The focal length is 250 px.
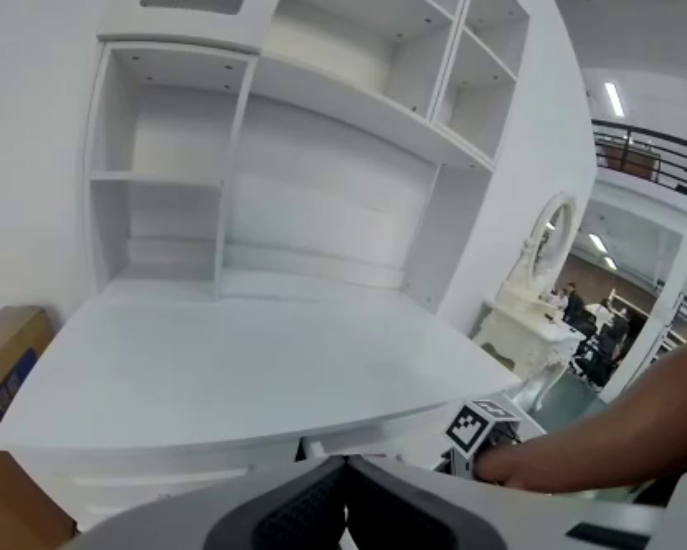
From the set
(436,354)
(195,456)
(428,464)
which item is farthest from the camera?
(436,354)

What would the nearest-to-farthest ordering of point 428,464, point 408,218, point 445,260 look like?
point 428,464
point 445,260
point 408,218

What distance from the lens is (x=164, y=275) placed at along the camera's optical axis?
579 mm

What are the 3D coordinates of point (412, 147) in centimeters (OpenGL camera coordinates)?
(22.2, 42.8, -80.9)

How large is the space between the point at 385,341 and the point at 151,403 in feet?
1.535

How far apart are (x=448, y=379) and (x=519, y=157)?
122.7 centimetres

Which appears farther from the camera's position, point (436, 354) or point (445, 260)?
point (445, 260)

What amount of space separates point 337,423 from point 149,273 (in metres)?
0.611

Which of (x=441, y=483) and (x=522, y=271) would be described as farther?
(x=522, y=271)

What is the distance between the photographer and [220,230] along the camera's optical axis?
0.489 m

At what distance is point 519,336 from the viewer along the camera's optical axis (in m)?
1.191

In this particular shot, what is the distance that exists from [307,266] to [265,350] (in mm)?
467

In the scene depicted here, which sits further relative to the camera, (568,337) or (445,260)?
(568,337)

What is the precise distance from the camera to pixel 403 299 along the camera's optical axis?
35.99 inches

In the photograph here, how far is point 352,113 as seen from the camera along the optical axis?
65.3 centimetres

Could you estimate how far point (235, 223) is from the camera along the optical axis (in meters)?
0.723

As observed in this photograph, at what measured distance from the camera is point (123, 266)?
55.1cm

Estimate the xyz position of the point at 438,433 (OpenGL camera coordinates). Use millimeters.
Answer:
(221, -350, -470)

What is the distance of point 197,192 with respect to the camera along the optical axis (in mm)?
647

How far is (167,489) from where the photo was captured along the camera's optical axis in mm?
211

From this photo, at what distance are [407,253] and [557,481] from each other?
0.904 m

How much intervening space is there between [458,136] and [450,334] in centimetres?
56.8

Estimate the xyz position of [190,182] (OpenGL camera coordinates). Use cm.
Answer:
(-28.4, 18.6, -43.6)
